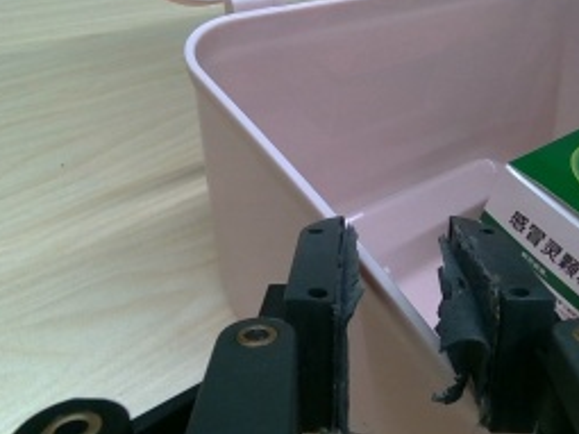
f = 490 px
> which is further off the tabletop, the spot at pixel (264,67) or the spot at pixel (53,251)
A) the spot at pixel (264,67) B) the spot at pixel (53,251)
A) the spot at pixel (264,67)
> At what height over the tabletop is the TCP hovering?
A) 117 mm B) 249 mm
A) 117 mm
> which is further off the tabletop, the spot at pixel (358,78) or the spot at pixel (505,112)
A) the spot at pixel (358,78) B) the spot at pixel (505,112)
A) the spot at pixel (358,78)
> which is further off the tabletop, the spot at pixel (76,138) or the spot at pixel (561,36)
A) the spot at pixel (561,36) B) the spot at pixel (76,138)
A) the spot at pixel (561,36)
